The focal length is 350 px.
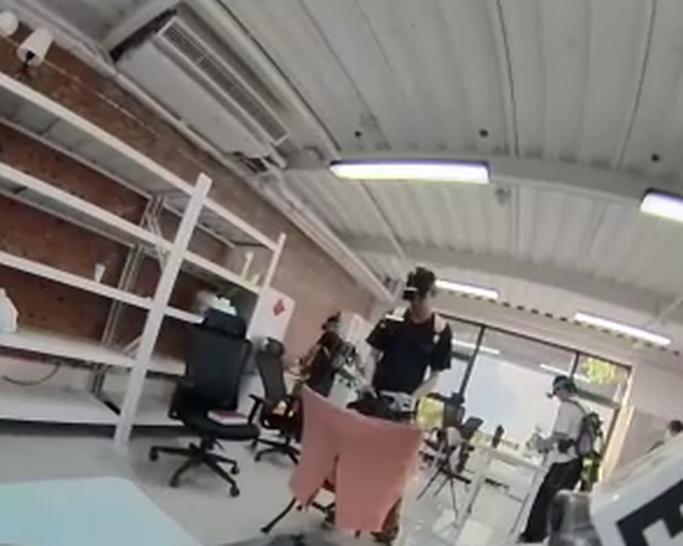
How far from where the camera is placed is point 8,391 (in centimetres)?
149.2

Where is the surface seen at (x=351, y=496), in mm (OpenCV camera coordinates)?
(76, 1010, 1397)

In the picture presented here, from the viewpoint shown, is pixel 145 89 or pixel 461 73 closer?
pixel 461 73

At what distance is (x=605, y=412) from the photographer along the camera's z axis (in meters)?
4.254

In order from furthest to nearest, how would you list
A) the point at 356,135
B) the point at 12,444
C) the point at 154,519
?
the point at 356,135 > the point at 12,444 > the point at 154,519

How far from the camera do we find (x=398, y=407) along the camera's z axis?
176.6 cm

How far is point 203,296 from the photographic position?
2816 millimetres

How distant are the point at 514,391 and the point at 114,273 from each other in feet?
16.471

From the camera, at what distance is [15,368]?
5.565ft

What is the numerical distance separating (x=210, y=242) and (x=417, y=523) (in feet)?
10.119

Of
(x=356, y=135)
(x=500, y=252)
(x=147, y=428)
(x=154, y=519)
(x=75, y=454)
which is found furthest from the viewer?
(x=500, y=252)

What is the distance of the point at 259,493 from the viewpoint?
1961 millimetres

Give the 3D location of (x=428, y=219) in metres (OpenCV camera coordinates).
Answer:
(0.942, -0.593, 3.946)

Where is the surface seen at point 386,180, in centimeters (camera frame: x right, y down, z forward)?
(43.4, -89.1, 348.1)

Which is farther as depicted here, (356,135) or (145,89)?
(356,135)

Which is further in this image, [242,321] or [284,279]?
[284,279]

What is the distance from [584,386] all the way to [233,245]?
5.001m

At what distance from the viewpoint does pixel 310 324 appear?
480.5 cm

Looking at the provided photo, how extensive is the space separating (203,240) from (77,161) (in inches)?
50.27

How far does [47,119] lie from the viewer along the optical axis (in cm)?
159.8

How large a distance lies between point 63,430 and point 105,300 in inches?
40.65

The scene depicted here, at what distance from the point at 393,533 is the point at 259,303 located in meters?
2.122

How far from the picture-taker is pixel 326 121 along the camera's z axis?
2.915m
